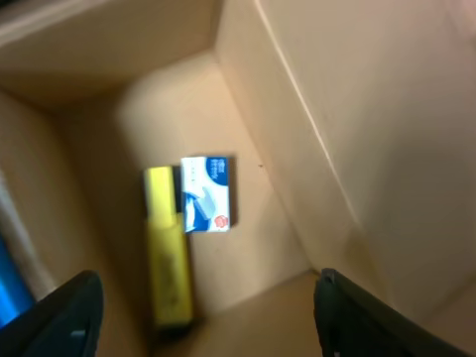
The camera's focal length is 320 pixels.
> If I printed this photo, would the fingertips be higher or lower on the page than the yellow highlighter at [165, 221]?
Lower
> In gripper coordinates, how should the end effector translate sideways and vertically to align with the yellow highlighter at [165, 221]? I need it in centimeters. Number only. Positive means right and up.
(-3.0, -4.9)
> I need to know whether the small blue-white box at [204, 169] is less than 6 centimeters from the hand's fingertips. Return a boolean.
False
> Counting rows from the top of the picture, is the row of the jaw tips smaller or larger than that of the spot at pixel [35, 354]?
Smaller
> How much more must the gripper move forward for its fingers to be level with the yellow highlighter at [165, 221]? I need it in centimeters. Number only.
11.8
